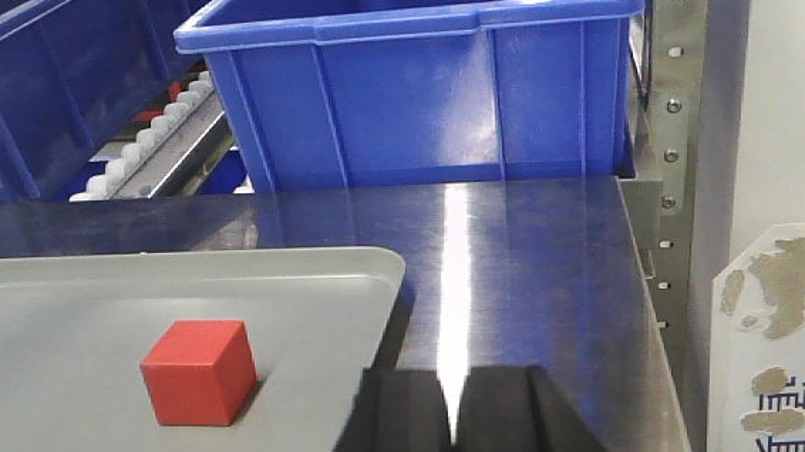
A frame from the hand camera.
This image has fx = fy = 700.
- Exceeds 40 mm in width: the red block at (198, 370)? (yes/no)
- yes
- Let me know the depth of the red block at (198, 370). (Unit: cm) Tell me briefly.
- The red block at (198, 370) lies at roughly 31 cm from the camera.
